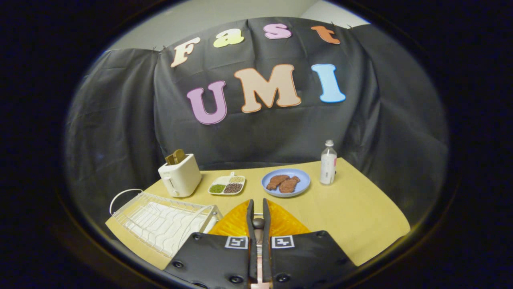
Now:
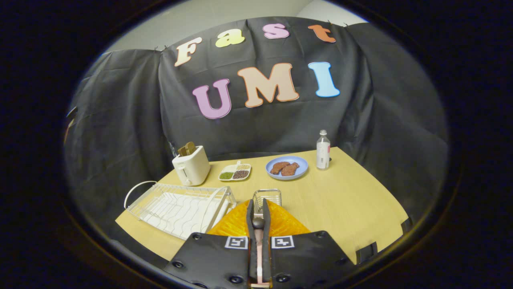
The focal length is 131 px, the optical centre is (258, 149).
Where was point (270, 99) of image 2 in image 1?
[269, 104]
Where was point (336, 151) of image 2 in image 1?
[340, 162]
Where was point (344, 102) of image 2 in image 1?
[349, 109]
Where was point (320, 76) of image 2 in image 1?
[325, 79]
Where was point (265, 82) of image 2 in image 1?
[265, 84]
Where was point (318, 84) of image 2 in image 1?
[322, 88]
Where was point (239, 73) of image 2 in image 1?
[236, 74]
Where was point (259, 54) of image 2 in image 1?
[258, 54]
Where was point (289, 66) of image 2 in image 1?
[291, 67]
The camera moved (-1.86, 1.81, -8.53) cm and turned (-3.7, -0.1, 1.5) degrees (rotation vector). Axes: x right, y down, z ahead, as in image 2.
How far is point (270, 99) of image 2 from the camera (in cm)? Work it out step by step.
In image 1: (269, 104)
Lens distortion: too large to triangulate
Depth by eye ≈ 77.9 cm
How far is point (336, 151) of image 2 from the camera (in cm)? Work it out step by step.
In image 1: (340, 162)
Lens distortion: too large to triangulate
Depth by eye ≈ 69.7 cm
